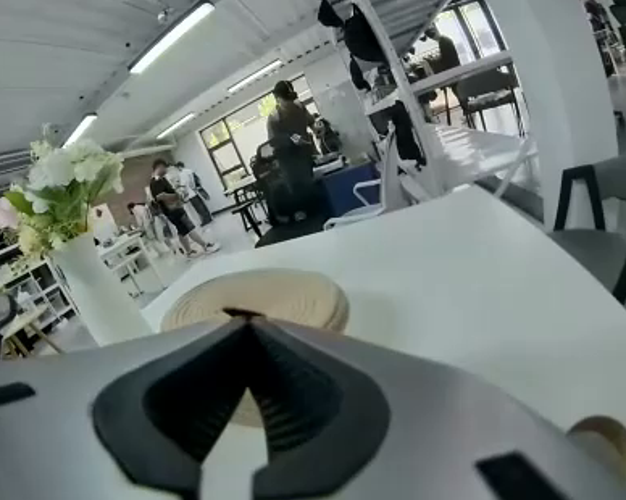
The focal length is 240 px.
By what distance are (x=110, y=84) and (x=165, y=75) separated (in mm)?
916

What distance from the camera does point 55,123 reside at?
1956 millimetres

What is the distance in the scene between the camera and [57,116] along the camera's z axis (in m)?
1.865

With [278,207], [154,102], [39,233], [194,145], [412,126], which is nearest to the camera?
[39,233]

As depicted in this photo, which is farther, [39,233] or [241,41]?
[241,41]

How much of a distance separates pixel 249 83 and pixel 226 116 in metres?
0.772

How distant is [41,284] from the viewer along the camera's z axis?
2414mm

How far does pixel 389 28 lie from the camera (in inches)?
43.86

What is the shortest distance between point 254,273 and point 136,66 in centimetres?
285.6

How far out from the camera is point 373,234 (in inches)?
20.54

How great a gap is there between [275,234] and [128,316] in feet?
4.822

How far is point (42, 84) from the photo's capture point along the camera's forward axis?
46.84 inches

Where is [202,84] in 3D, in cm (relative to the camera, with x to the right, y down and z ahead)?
(-189.0, -297.4, 341.0)

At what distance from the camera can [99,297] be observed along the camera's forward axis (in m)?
0.278

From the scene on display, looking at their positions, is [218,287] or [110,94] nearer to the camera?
[218,287]

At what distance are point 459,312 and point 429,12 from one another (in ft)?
5.650

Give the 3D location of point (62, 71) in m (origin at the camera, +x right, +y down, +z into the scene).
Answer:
(-2.598, -1.833, 1.241)

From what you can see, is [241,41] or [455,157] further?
[241,41]

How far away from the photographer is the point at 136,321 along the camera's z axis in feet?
1.069

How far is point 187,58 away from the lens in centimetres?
251.2

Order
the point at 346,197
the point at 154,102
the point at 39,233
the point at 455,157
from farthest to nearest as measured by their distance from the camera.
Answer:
the point at 154,102 > the point at 346,197 > the point at 455,157 > the point at 39,233

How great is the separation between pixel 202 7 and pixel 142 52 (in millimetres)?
804

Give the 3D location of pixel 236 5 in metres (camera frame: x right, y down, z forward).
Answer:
(-0.737, -2.857, 1.881)
